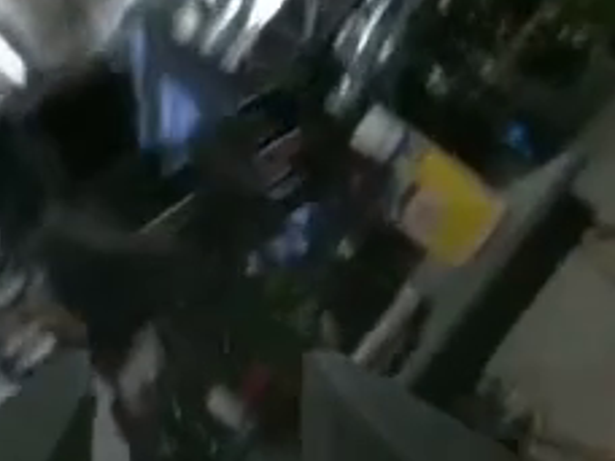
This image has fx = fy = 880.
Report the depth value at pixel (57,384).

Roughly 3.6 inches

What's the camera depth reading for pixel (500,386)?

Roughly 41.5 inches

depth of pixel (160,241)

Roughly 13.5 inches

